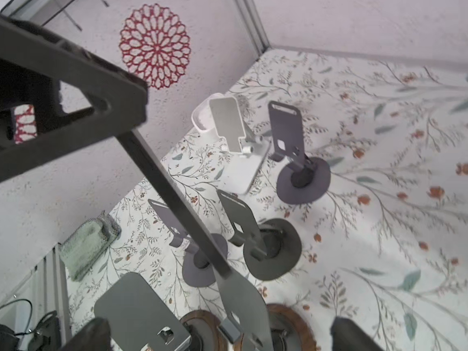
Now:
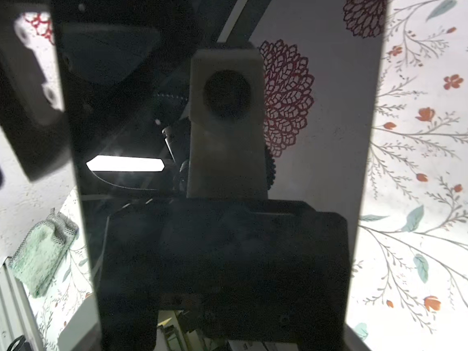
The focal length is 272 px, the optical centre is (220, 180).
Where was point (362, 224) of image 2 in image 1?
[363, 275]
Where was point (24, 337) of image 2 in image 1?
[55, 312]
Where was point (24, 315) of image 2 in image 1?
[60, 294]
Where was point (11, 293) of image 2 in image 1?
[53, 274]
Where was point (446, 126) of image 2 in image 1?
[453, 205]
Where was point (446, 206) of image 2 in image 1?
[441, 274]
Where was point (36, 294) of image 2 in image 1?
[74, 278]
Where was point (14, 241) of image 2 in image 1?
[66, 230]
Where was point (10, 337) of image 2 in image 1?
[44, 310]
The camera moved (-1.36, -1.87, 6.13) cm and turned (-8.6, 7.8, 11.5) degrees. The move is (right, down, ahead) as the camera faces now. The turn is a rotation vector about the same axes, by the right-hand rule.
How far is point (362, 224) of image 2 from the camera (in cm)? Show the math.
In image 1: (363, 275)
Lens distortion: small, but non-square pixels can throw off triangulation
Estimated depth ≈ 27.5 cm
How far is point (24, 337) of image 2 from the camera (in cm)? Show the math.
In image 1: (55, 312)
Lens distortion: small, but non-square pixels can throw off triangulation
Estimated depth ≈ 46.3 cm
